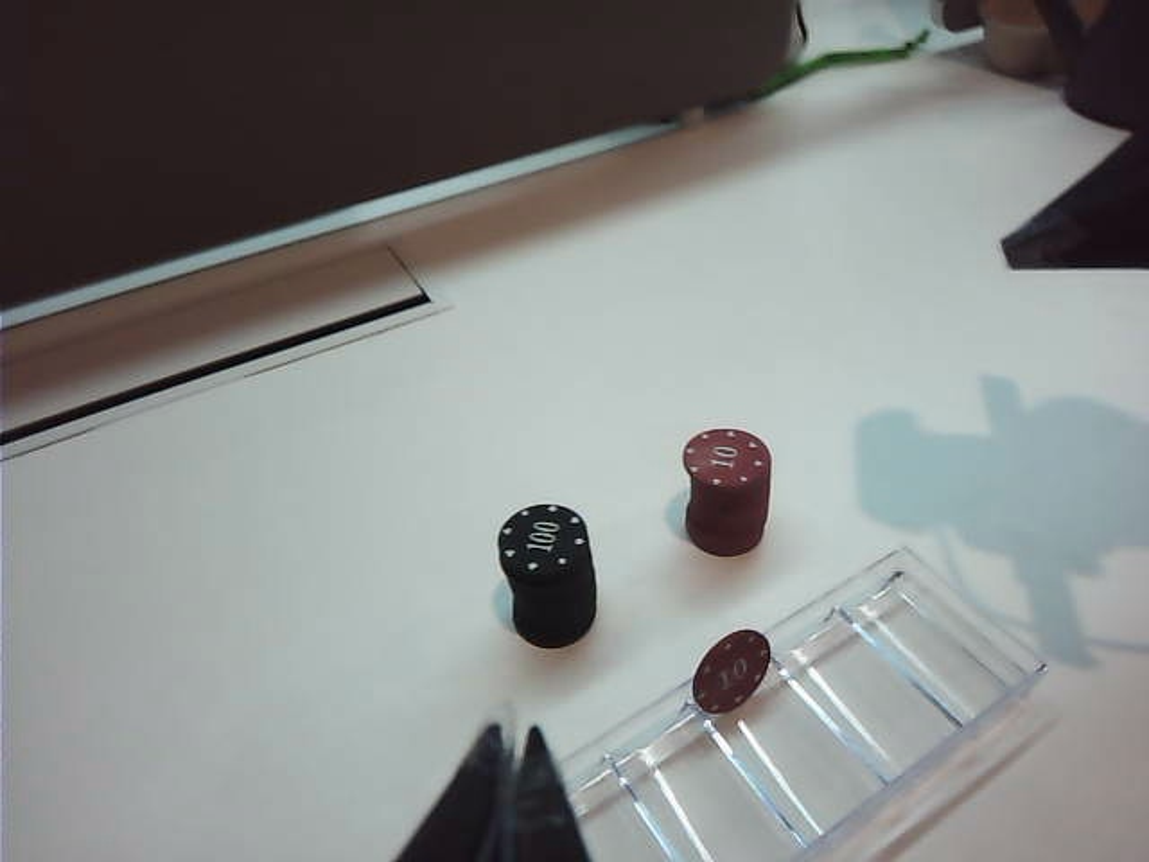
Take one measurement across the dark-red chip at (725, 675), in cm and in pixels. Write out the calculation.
Physical span ≈ 3.8 cm
Opposite edges: (697, 704), (764, 637)
Apparent span = √((764 - 697)² + (704 - 637)²) = 95 px
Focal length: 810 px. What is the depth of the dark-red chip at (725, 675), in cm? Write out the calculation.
Distance = focal length · physical span / apparent span = 810 · 3.8 / 95 = 32.4 cm
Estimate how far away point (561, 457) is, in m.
0.46
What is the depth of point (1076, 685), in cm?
34.2
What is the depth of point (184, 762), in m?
0.34
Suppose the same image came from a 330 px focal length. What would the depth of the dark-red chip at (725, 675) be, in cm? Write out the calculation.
Distance = focal length · physical span / apparent span = 330 · 3.8 / 95 = 13.2 cm
